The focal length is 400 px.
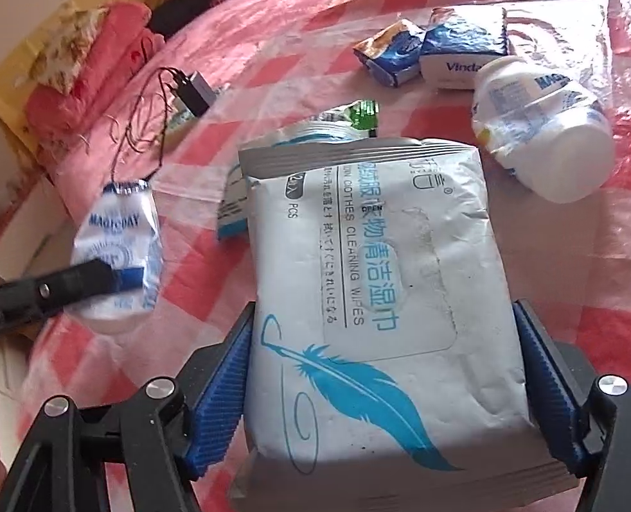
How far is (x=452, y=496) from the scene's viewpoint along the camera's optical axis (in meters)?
0.085

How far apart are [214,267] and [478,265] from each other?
0.165m

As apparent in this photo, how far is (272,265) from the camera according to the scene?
0.117 m

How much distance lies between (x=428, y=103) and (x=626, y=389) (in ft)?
0.661

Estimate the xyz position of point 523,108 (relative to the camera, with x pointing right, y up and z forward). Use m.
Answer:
(0.094, 0.067, 0.155)

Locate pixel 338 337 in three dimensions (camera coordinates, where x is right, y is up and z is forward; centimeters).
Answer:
(0.5, -2.1, 10.2)

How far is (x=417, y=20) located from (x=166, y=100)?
817mm

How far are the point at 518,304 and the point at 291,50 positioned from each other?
0.390 metres

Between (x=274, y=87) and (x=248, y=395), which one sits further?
(x=274, y=87)

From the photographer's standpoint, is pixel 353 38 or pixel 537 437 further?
pixel 353 38

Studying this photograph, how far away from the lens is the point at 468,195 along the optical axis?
4.79 inches

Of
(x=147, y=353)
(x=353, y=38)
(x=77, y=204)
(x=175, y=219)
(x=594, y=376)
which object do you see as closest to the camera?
(x=594, y=376)

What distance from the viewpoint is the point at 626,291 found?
10.6 cm

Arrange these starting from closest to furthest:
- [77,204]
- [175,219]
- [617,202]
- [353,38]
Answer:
[617,202] < [175,219] < [353,38] < [77,204]

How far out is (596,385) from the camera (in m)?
0.067

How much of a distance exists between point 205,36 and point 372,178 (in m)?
1.391

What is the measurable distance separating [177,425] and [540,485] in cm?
8.9

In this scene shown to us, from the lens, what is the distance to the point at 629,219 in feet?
0.386

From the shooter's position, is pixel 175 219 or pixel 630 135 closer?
pixel 630 135

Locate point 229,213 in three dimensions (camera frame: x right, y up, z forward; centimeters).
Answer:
(-4.9, 2.3, 22.1)

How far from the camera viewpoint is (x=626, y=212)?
120 millimetres

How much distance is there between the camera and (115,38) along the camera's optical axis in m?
1.351

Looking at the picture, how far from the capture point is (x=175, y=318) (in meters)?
0.225
